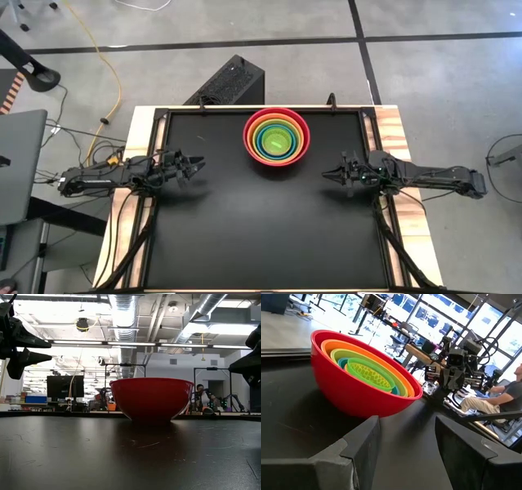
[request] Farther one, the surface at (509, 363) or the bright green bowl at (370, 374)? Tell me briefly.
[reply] The surface at (509, 363) is the more distant one.
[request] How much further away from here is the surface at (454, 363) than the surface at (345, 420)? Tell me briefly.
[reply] Looks like 10.8 inches.
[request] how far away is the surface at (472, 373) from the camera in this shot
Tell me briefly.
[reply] It's 24.2 inches away.
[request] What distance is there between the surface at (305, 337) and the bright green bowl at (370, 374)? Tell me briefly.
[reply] About 128.1 inches, straight-line.
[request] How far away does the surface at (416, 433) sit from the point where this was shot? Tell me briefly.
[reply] Roughly 18.8 inches.
